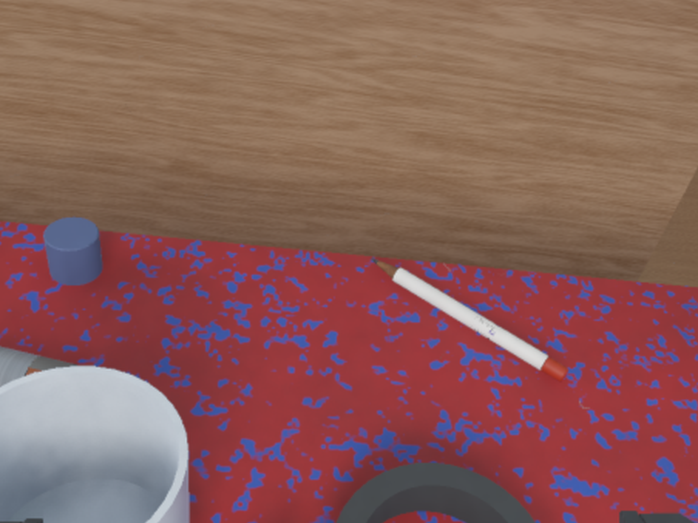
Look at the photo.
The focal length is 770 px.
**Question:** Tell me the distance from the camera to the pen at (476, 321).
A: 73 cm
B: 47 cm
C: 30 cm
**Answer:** B

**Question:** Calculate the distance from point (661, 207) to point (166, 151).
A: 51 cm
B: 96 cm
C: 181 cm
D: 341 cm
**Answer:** A

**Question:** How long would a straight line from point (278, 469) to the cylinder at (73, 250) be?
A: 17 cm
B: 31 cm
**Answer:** A

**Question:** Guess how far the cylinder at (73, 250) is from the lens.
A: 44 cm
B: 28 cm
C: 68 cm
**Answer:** A

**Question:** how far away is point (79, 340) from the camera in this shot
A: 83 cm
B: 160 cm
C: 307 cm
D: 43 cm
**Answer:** D

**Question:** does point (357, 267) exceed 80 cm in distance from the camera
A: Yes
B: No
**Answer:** B

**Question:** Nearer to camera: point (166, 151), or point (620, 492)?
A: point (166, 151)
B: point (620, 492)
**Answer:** B

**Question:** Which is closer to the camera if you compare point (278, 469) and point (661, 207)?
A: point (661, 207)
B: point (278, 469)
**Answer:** B

